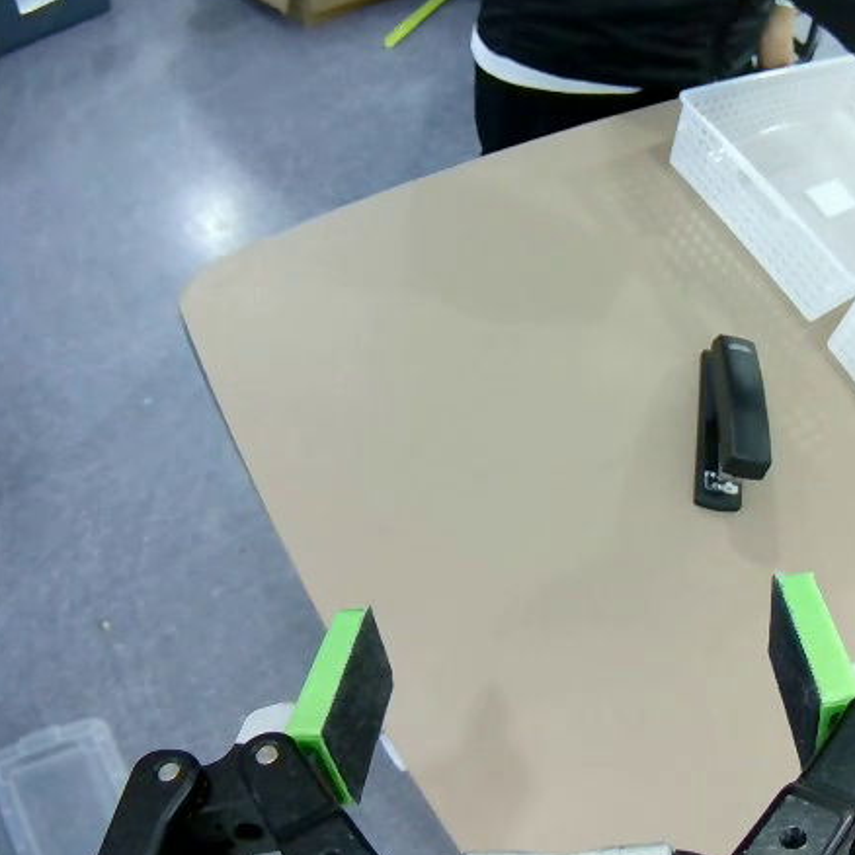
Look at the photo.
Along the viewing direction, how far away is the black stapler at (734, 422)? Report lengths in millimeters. 426 millimeters
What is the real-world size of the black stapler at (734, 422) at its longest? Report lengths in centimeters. 11.8 centimeters
